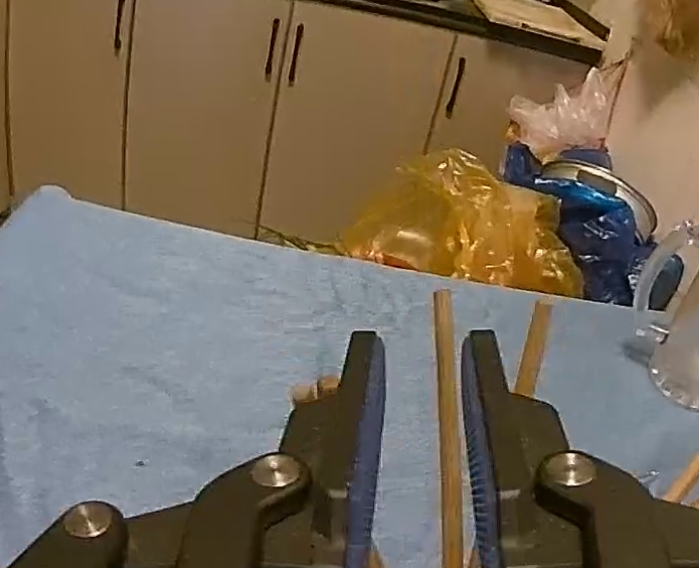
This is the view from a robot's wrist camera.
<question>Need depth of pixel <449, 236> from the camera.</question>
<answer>73.5 centimeters, roughly.</answer>
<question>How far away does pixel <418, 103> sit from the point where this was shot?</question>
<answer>Somewhere near 134.7 centimeters.</answer>
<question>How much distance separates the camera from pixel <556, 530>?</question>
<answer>I'd estimate 7.3 centimeters.</answer>
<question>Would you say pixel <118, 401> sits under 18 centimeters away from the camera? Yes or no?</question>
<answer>no</answer>
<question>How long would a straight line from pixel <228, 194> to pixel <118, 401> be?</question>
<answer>Somewhere around 120.1 centimeters.</answer>
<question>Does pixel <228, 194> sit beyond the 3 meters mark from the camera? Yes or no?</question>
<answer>no</answer>
